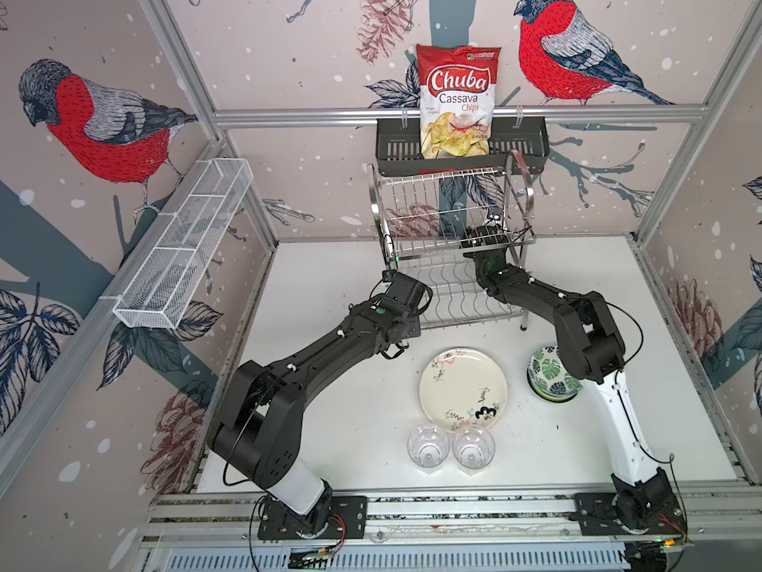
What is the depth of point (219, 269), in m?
1.01
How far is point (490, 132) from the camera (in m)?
0.90
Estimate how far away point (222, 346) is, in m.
1.02
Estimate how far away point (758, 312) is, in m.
0.82
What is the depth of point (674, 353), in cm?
98.0
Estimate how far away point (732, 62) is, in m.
0.85
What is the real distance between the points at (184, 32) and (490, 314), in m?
0.92
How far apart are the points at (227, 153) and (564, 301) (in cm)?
90.0
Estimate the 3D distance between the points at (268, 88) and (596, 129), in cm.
82.0
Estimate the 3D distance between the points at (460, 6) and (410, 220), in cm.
59.3
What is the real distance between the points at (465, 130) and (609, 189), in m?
0.53
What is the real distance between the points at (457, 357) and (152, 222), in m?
0.70
